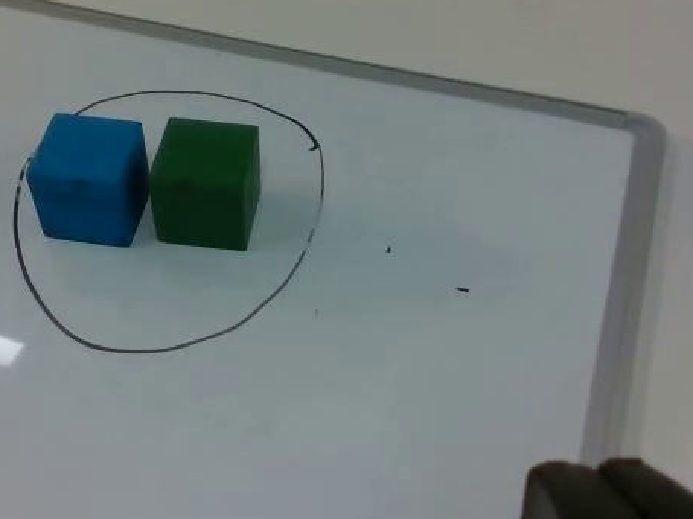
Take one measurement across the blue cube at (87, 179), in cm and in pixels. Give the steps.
Real span ≈ 6.8 cm
Opposite edges: (81, 241), (95, 117)
Apparent span = √((95 − 81)² + (241 − 117)²) = 125 px
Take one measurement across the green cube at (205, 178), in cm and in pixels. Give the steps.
Real span ≈ 6.7 cm
Opposite edges: (199, 246), (211, 122)
Apparent span = √((211 − 199)² + (246 − 122)²) = 125 px
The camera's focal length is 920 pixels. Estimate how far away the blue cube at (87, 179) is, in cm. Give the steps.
Depth = focal length × real span / apparent span = 920 × 6.8 / 125 = 50.0 cm
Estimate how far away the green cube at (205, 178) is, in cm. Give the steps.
Depth = focal length × real span / apparent span = 920 × 6.7 / 125 = 49.3 cm
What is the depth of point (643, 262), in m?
0.49
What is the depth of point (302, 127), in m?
0.57
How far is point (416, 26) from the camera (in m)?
0.65
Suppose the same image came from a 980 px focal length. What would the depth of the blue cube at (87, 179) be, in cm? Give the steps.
Depth = focal length × real span / apparent span = 980 × 6.8 / 125 = 53.3 cm
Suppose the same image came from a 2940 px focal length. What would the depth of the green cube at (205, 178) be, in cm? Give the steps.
Depth = focal length × real span / apparent span = 2940 × 6.7 / 125 = 157.6 cm
